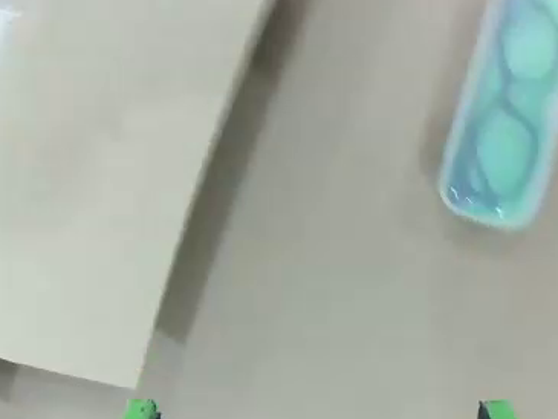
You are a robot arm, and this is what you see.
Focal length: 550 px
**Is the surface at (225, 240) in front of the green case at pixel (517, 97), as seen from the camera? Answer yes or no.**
No.

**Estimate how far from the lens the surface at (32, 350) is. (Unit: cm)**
30.3 centimeters.

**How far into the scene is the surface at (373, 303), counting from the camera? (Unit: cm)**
34.2 centimeters.

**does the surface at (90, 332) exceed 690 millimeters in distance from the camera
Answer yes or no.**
No.

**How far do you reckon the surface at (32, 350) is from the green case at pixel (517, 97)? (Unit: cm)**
32.1 centimeters.

